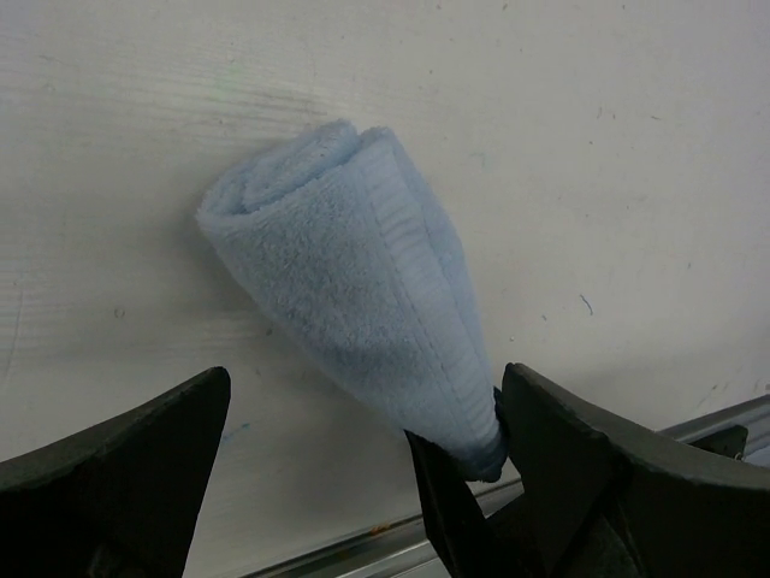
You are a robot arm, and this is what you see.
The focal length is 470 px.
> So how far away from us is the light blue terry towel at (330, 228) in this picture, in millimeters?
165 mm
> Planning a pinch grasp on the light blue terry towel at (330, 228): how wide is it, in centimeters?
8 cm
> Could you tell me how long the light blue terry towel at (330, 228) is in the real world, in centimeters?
18 cm
